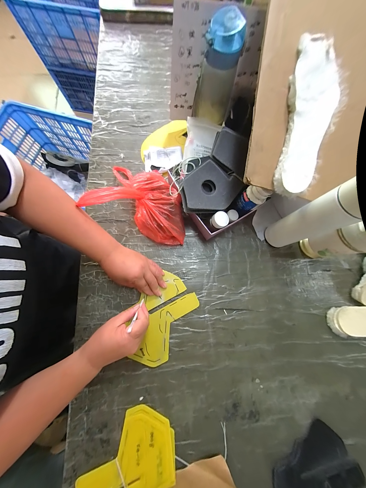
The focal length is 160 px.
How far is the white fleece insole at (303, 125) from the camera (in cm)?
28.1
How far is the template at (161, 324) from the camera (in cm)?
36.7
